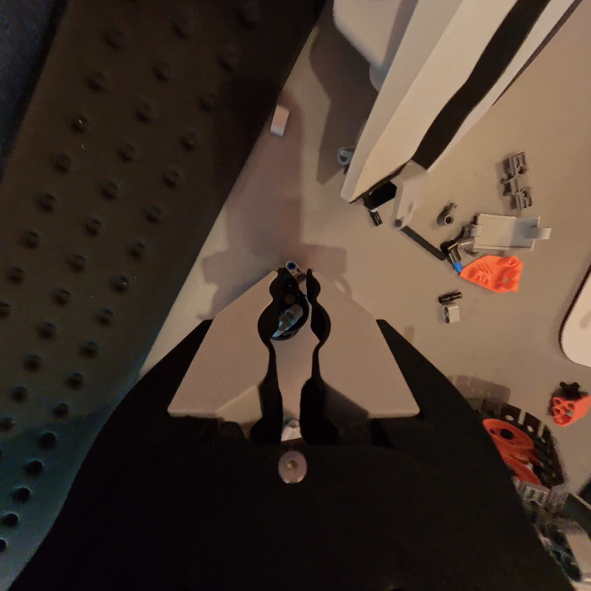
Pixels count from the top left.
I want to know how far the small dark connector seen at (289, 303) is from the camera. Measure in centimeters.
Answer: 15.2 cm.
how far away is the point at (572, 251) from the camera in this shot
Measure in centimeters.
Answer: 19.6 cm.
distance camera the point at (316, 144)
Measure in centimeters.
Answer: 15.7 cm.
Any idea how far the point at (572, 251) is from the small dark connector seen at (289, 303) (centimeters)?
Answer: 23.0 cm.
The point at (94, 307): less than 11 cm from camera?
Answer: No.
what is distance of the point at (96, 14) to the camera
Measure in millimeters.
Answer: 115 mm.
